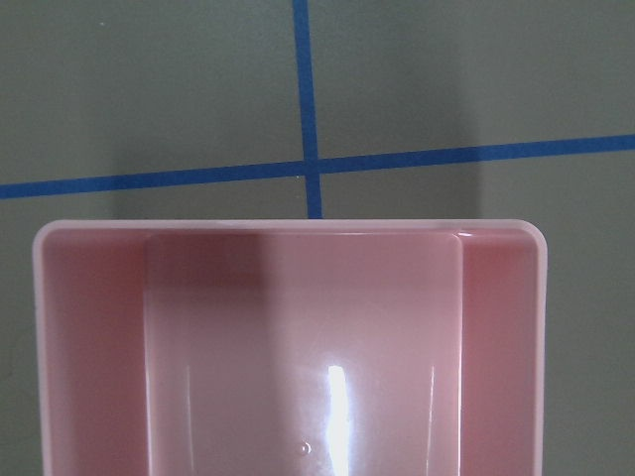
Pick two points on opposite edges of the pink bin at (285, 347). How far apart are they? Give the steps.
Real span ≈ 24.5 cm
Edges: (38, 348), (543, 348)
Apparent span = 543 - 38 = 505 px
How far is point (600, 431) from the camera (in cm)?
32.2
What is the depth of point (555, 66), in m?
0.307
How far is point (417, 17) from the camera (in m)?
0.308
